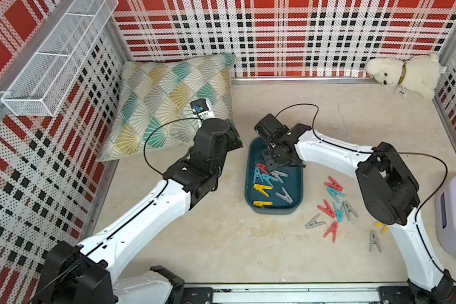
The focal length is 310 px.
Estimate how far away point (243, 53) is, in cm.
121.5
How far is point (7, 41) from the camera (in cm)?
67.0
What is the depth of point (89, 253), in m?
0.43
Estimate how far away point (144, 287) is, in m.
0.57
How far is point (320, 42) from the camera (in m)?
1.18
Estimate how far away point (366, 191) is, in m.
0.57
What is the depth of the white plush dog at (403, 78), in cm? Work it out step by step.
Edges: (403, 59), (403, 97)
Physical size ≈ 14.3 cm
Size in pixels = 97 − 59 = 38 px
Depth = focal length × physical size ÷ size in pixels = 310 × 14.3 ÷ 38 = 116.7 cm
